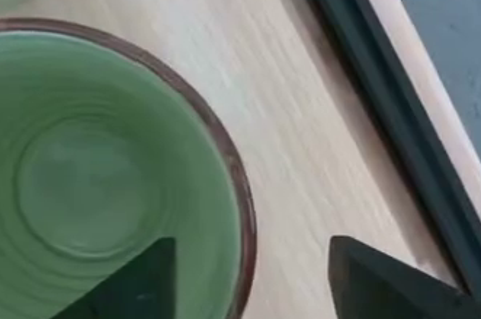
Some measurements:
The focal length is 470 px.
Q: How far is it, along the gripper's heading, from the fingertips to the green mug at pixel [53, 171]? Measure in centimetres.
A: 8.0 cm
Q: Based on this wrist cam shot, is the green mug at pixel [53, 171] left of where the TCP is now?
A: yes
